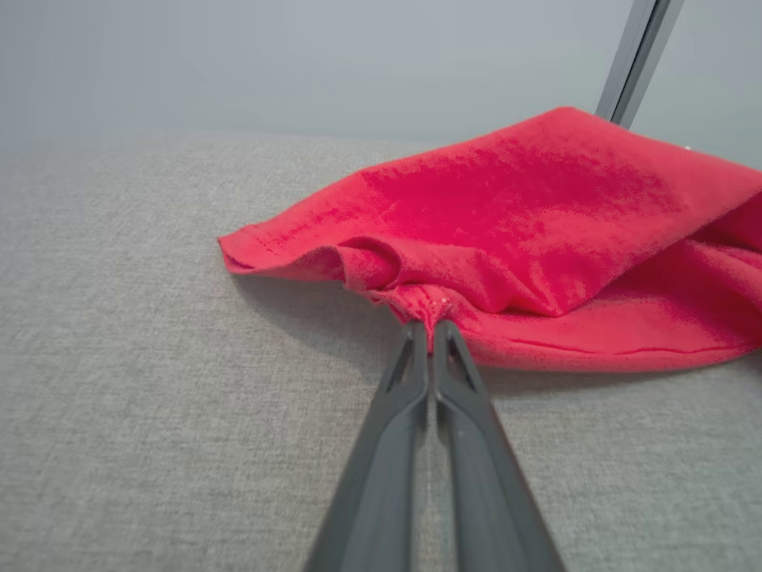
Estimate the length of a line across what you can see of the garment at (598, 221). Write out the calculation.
True size ≈ 9.1 cm
Edges: (578, 369), (612, 124)
Size in pixels = √((612 - 578)² + (369 - 124)²) = 247 px
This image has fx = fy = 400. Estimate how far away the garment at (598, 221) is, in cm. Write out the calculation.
Depth = focal length × true size / size in pixels = 400 × 9.1 / 247 = 14.7 cm
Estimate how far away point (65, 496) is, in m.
0.106
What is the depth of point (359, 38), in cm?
48.9
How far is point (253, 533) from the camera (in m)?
0.104
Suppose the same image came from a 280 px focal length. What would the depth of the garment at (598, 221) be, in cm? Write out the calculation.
Depth = focal length × true size / size in pixels = 280 × 9.1 / 247 = 10.3 cm
